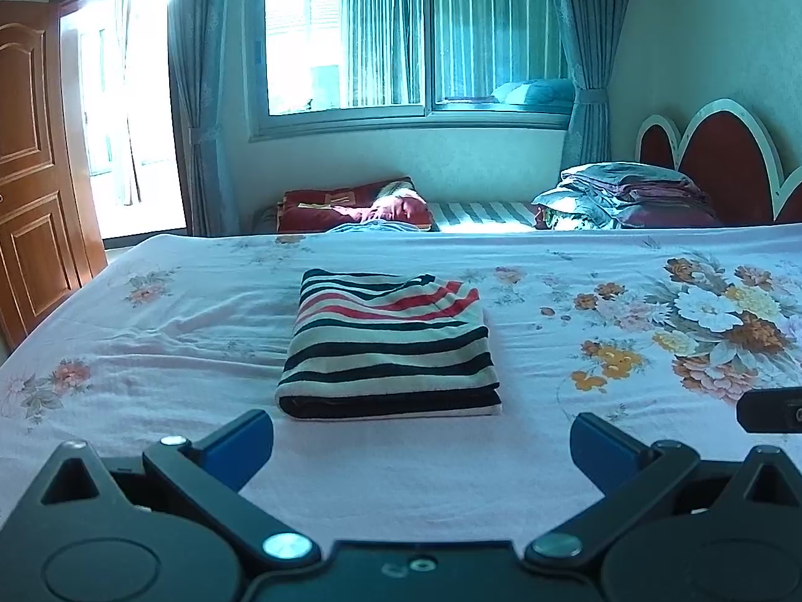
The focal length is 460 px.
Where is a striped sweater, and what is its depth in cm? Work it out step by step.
Pixel: (378, 345)
Edges: (290, 344), (488, 344)
Apparent size = 488 - 290 = 198 px
Real size ≈ 21.2 cm
Distance = focal length × real size / apparent size = 460 × 21.2 / 198 = 49.3 cm
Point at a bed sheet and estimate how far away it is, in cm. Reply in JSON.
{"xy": [641, 329], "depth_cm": 59.8}
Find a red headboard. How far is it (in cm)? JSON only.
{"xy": [723, 151], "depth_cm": 154.1}
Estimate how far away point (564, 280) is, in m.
0.741
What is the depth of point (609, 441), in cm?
10.8
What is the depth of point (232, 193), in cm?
209.1
